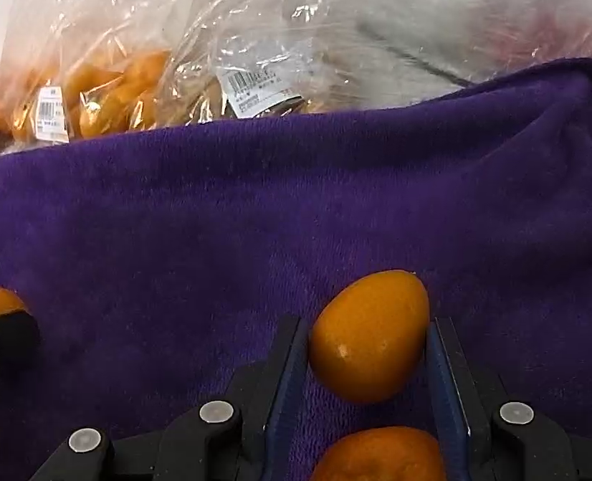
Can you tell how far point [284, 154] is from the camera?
The camera is 19 cm from point [284, 154].
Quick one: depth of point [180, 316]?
17 cm from the camera.
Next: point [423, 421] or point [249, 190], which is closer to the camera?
Point [423, 421], by the look of it.
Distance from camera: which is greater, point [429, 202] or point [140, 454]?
I think point [429, 202].
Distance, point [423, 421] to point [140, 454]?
roughly 8 cm
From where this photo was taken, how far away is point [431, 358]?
Around 10 cm.
